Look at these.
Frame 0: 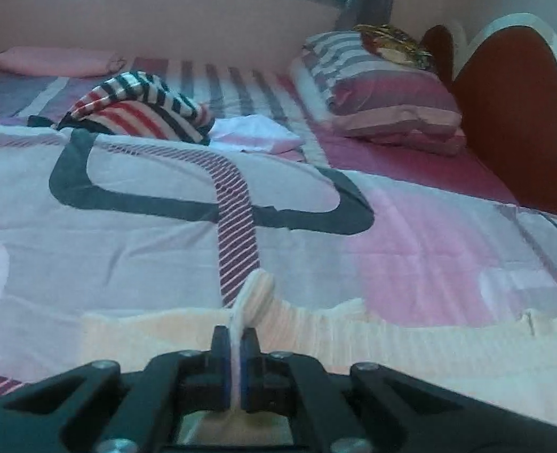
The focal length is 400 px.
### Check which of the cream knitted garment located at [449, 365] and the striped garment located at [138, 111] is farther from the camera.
the striped garment

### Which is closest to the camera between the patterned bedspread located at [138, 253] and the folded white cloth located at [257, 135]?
the patterned bedspread

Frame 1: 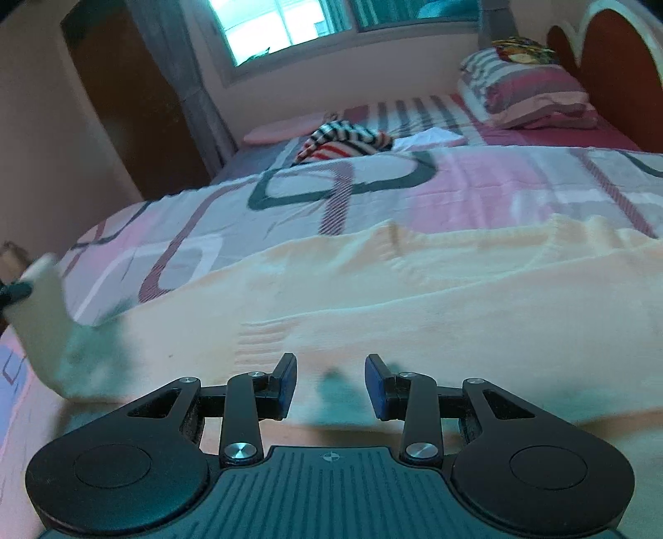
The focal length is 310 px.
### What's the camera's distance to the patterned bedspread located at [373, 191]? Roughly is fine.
approximately 339 mm

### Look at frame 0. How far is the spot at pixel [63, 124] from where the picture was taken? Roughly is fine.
approximately 695 mm

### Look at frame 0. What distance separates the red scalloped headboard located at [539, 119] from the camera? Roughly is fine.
approximately 1113 mm

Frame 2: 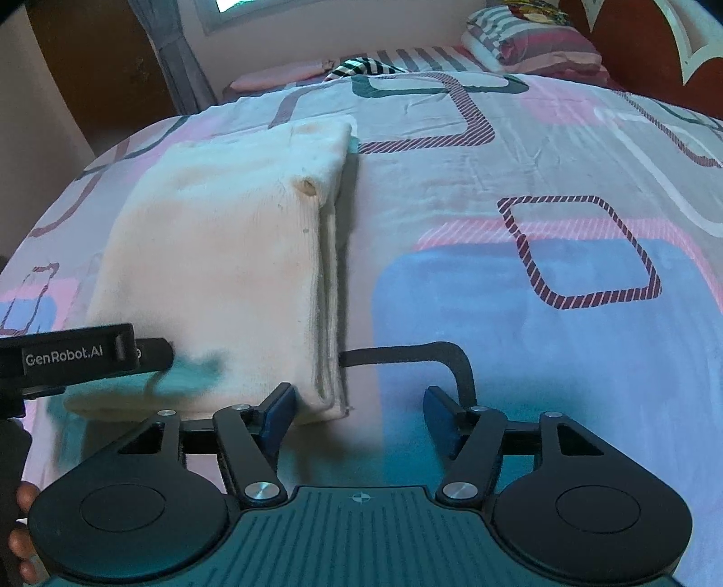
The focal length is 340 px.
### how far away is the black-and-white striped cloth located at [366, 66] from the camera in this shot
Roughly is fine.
approximately 766 mm

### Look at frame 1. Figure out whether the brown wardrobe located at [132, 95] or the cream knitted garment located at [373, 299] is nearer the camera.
the cream knitted garment

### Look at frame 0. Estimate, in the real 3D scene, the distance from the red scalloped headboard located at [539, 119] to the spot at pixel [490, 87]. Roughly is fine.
approximately 293 mm

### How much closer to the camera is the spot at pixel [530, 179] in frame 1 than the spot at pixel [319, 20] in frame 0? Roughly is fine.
1403 mm

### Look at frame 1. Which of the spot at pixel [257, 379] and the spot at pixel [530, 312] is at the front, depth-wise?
the spot at pixel [257, 379]

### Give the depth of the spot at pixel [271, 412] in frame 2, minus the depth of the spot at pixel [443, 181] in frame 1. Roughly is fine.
-217 mm

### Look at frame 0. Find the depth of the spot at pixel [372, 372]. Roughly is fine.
approximately 95 mm

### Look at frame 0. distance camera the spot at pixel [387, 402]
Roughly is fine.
approximately 78 mm

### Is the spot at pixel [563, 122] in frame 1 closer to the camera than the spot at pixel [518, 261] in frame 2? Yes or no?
no

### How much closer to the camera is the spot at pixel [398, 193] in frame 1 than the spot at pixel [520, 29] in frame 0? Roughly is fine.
819 mm

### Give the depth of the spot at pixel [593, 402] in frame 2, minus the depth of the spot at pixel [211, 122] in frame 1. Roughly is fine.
-1587 mm

